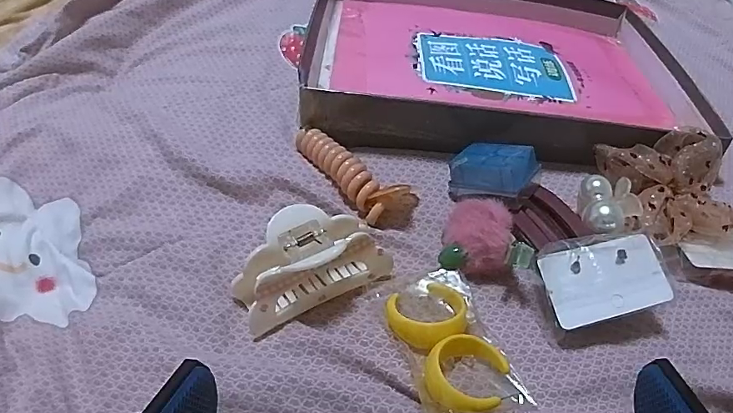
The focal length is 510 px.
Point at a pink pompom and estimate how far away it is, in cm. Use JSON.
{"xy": [481, 224], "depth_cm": 25.0}
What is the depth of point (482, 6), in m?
0.47
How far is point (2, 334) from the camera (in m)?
0.19
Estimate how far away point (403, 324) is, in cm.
22.2
